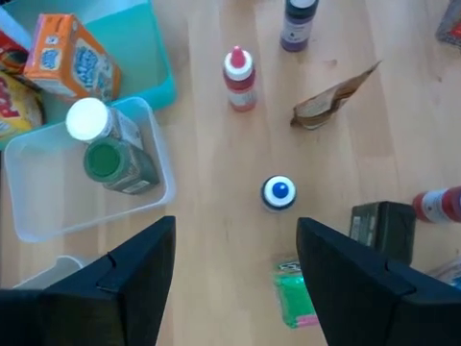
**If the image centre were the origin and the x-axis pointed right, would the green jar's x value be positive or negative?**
Negative.

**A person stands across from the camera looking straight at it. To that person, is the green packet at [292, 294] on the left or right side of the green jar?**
Left.

